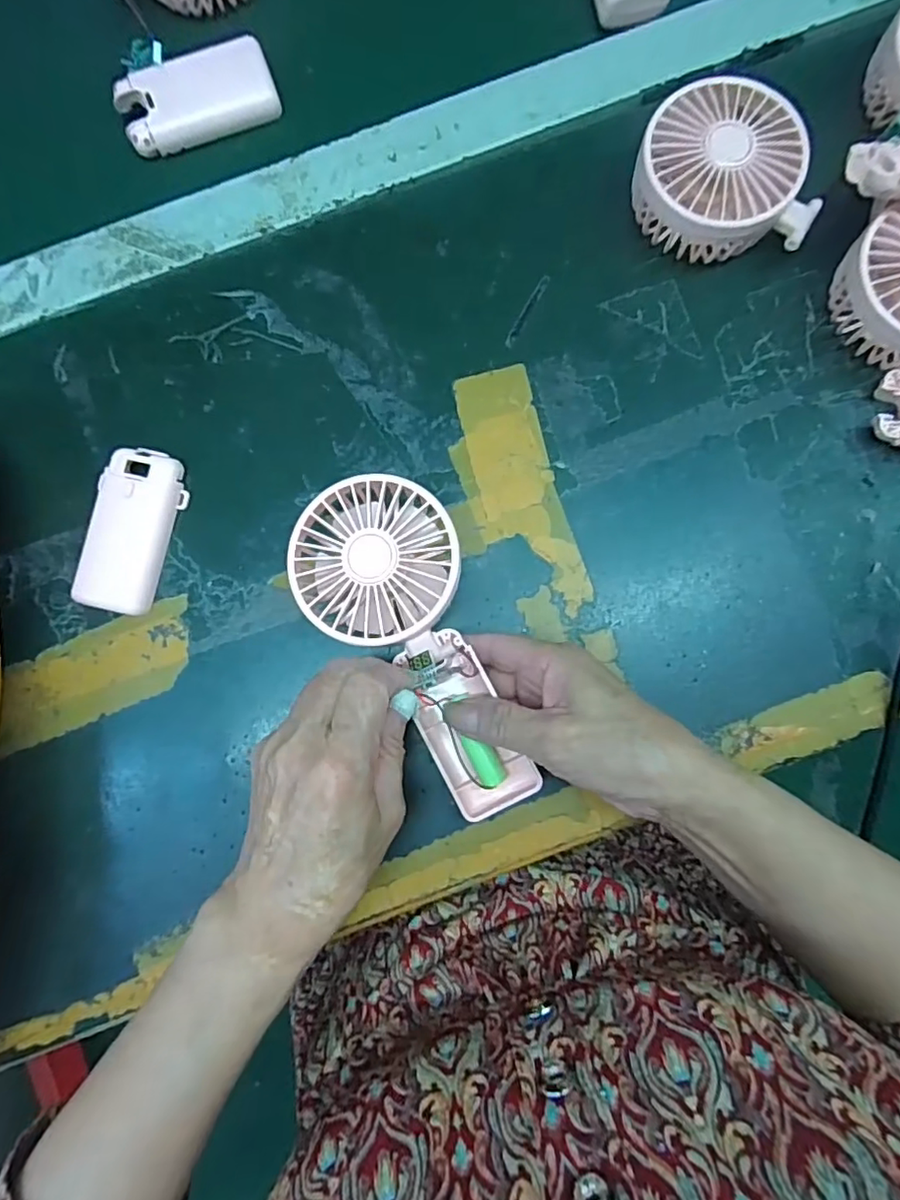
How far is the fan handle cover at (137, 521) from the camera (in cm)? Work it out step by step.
Endpoints: (154, 450), (112, 613)
True size ≈ 9.6 cm
Apparent size = sqrt((154 - 112)^2 + (613 - 450)^2) = 168 px
Focal length ≈ 600 px
Depth = focal length * true size / apparent size = 600 * 9.6 / 168 = 34.3 cm
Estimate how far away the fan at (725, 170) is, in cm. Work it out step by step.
Endpoints: (631, 200), (822, 200)
True size ≈ 10.8 cm
Apparent size = 822 - 631 = 191 px
Depth = focal length * true size / apparent size = 600 * 10.8 / 191 = 33.9 cm
